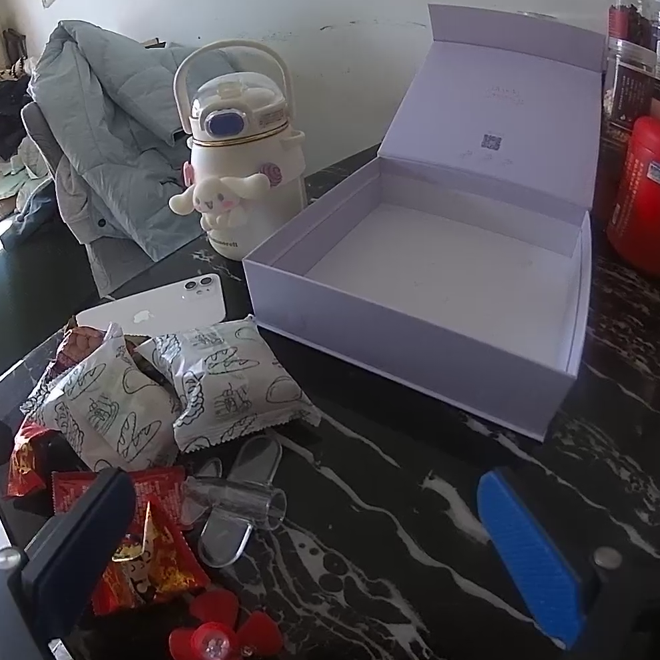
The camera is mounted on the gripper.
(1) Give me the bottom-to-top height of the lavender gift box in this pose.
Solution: 20.7cm.
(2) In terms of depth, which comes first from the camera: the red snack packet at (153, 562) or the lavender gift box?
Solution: The red snack packet.
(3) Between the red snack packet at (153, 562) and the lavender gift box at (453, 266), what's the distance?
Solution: 31.9cm.
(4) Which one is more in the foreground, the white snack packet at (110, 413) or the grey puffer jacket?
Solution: The white snack packet.
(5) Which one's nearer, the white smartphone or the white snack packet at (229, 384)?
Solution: The white snack packet.
